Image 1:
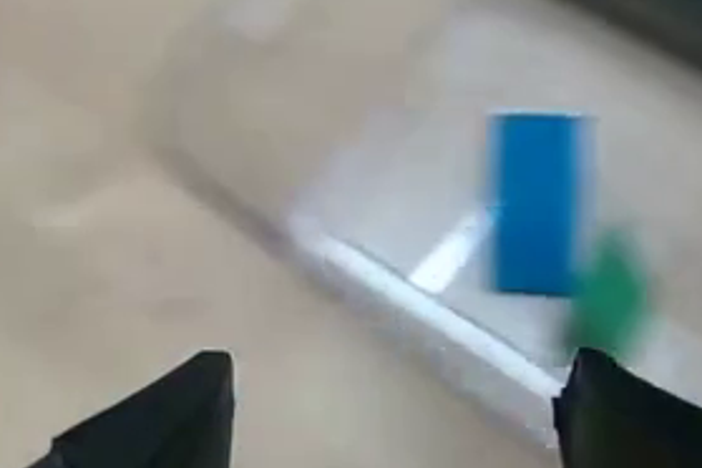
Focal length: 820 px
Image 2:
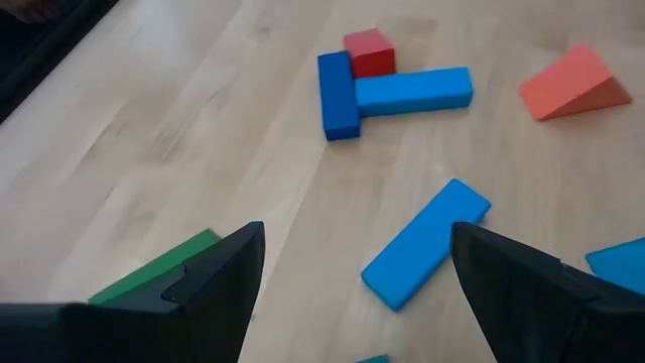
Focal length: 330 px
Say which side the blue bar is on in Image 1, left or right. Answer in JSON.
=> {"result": "right"}
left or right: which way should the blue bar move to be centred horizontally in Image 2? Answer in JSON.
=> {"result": "left"}
